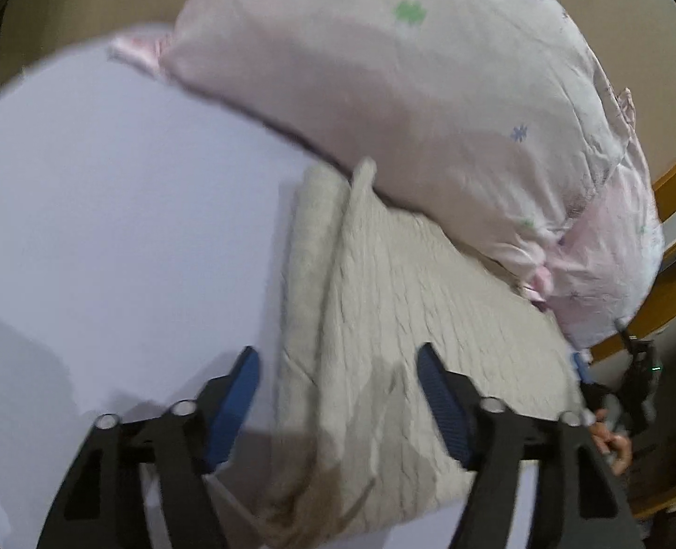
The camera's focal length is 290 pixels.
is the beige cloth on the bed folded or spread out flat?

folded

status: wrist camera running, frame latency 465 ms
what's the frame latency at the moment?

465 ms

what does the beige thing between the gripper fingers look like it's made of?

knitted fabric

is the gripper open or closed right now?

open

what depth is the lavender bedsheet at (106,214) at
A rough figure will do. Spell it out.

nine centimetres

